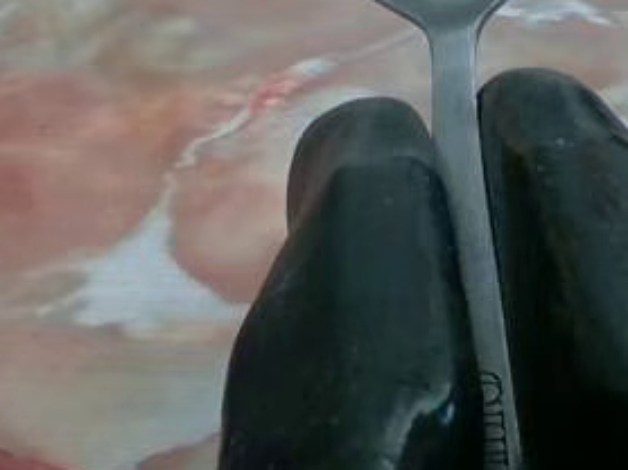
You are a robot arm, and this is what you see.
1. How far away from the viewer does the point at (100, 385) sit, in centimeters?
It's about 19.1 centimeters away.
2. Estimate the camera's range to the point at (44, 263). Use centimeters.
I'd say 22.7 centimeters.
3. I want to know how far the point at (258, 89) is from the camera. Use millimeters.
Close to 291 millimeters.
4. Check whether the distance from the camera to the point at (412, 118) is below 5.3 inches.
yes
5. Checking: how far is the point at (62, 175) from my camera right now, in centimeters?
Its depth is about 25.9 centimeters.
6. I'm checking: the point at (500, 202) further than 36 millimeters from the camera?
yes
